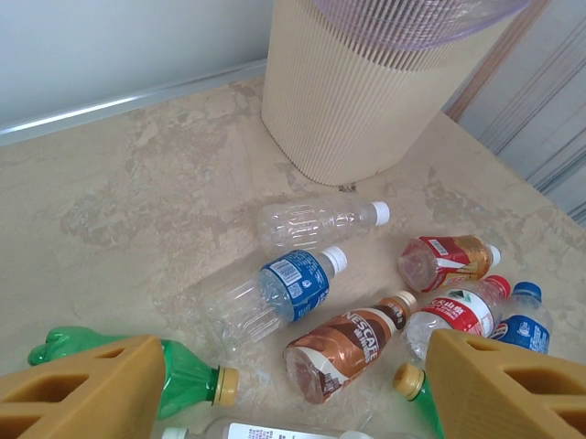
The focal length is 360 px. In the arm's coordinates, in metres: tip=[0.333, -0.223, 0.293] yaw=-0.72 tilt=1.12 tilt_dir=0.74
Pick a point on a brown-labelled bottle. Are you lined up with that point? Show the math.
Brown-labelled bottle: at (343, 352)
Spot straight below the gripper: below the picture
Gap right in the picture ~ 0.097 m
Gap up in the picture ~ 0.067 m
Picture right, in the arm's axes = (cos(yaw), sin(yaw)) = (cos(-0.72), sin(-0.72)) = (0.752, -0.659)
Picture up, in the arm's axes = (-sin(yaw), cos(yaw)) = (0.659, 0.752)
Move = gap right * picture right + gap up * picture up = 0.097 * (0.752, -0.659) + 0.067 * (0.659, 0.752) = (0.117, -0.014) m
Goal = tip + move = (0.333, -0.223) + (0.117, -0.014) = (0.450, -0.237) m
Distance to move = sqrt(0.117**2 + (-0.014)**2) = 0.118 m
Lined up (within 0.02 m)? 0.118 >= 0.02, so no
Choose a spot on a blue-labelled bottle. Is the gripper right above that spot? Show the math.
Blue-labelled bottle: at (275, 294)
Spot straight below the gripper: below the picture
Gap right in the picture ~ 0.035 m
Gap up in the picture ~ 0.117 m
Picture right, in the arm's axes = (cos(yaw), sin(yaw)) = (cos(-0.72), sin(-0.72)) = (0.752, -0.659)
Picture up, in the arm's axes = (-sin(yaw), cos(yaw)) = (0.659, 0.752)
Move = gap right * picture right + gap up * picture up = 0.035 * (0.752, -0.659) + 0.117 * (0.659, 0.752) = (0.103, 0.065) m
Goal = tip + move = (0.333, -0.223) + (0.103, 0.065) = (0.436, -0.158) m
Distance to move = sqrt(0.103**2 + 0.065**2) = 0.122 m
Lined up (within 0.02 m)? 0.122 >= 0.02, so no
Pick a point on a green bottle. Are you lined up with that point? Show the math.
Green bottle: at (188, 375)
Spot straight below the gripper: below the picture
Gap right in the picture ~ -0.033 m
Gap up in the picture ~ 0.042 m
Picture right, in the arm's axes = (cos(yaw), sin(yaw)) = (cos(-0.72), sin(-0.72)) = (0.752, -0.659)
Picture up, in the arm's axes = (-sin(yaw), cos(yaw)) = (0.659, 0.752)
Move = gap right * picture right + gap up * picture up = -0.033 * (0.752, -0.659) + 0.042 * (0.659, 0.752) = (0.003, 0.053) m
Goal = tip + move = (0.333, -0.223) + (0.003, 0.053) = (0.336, -0.170) m
Distance to move = sqrt(0.003**2 + 0.053**2) = 0.053 m
Lined up (within 0.02 m)? 0.053 >= 0.02, so no
